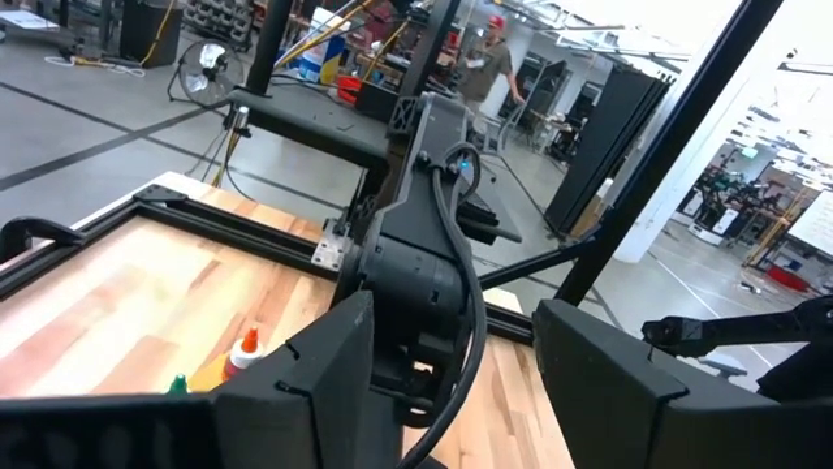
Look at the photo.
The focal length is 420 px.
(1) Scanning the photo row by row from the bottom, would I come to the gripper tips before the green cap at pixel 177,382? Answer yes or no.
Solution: No
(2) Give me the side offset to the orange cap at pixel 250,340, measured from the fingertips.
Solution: Left 170 mm
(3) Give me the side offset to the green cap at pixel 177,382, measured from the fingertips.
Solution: Left 195 mm
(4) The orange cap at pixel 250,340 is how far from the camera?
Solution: 393 mm
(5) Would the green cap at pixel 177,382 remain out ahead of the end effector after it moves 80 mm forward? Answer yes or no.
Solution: Yes
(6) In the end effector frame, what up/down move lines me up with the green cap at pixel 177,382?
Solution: Down 156 mm
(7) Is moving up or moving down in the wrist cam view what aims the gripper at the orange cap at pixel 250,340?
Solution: Down
